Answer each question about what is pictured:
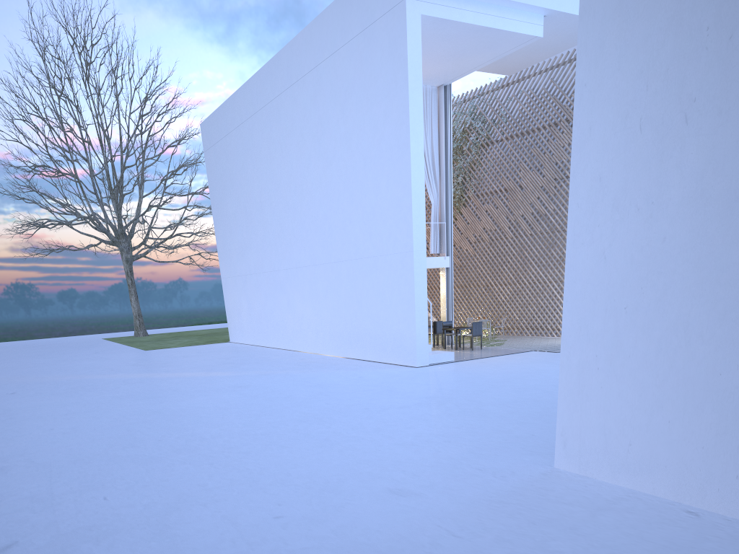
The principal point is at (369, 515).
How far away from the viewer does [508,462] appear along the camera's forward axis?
3.50 metres

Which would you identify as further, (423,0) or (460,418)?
(423,0)

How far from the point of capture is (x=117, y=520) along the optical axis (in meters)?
2.98

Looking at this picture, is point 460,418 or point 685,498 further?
point 460,418

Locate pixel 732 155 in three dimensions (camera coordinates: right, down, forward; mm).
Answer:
(1362, -1354, 2230)

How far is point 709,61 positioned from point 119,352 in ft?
42.4

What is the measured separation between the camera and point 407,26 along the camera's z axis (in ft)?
21.0

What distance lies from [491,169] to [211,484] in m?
9.80

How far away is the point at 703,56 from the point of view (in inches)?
88.0

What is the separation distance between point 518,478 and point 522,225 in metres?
8.86

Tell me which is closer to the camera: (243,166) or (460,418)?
(460,418)

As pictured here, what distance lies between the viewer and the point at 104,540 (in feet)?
8.97

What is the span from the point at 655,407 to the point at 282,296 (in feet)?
30.2

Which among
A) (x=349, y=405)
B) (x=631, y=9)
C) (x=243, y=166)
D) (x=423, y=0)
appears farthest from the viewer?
(x=243, y=166)

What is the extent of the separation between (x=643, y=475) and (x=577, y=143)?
5.21 feet

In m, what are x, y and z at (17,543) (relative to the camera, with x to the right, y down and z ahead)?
(-1.64, 0.13, 2.77)

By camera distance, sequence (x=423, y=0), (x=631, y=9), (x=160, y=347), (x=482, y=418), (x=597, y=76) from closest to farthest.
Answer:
(x=631, y=9)
(x=597, y=76)
(x=482, y=418)
(x=423, y=0)
(x=160, y=347)

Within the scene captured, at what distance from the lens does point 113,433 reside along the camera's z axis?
16.3 feet

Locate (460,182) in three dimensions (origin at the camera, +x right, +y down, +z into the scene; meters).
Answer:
(1.70, -6.24, 11.13)

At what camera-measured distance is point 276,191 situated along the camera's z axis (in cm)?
999

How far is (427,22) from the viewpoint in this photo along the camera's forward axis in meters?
6.66

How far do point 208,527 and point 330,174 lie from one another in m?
7.44

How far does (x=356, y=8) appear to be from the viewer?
7054 mm
